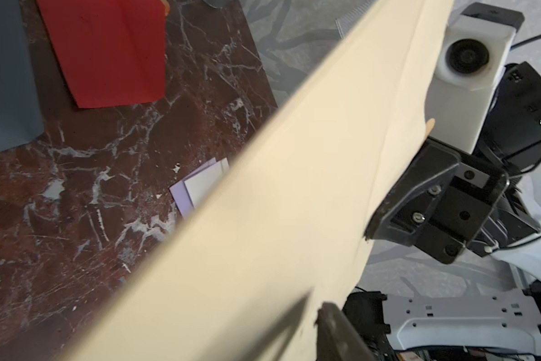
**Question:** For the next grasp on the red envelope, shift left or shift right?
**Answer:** left

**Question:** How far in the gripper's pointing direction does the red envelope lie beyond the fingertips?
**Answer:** ~0.354m

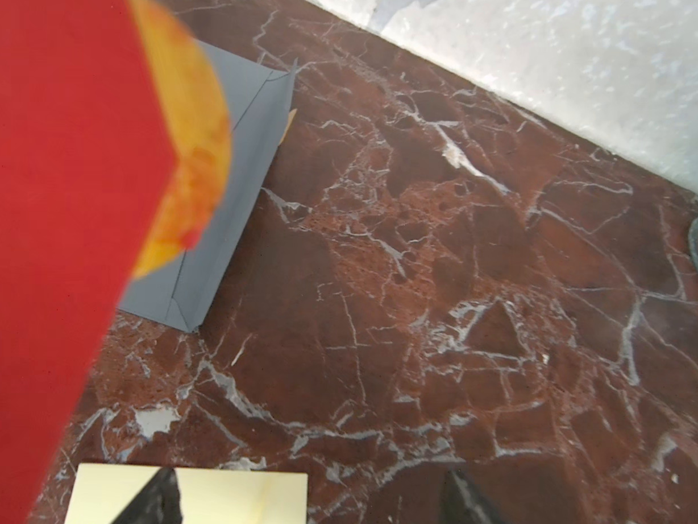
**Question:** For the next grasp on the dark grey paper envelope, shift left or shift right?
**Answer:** left

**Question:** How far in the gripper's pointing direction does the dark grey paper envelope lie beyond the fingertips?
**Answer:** ~0.130m

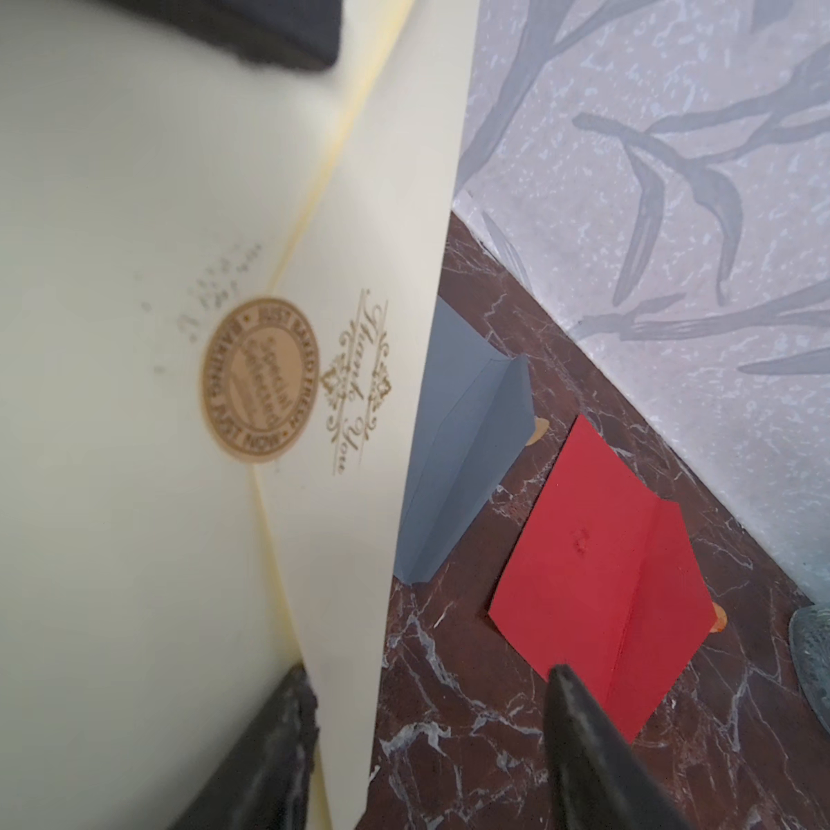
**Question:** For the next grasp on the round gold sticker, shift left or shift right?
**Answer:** left

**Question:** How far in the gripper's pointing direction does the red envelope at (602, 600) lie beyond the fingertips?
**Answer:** ~0.204m

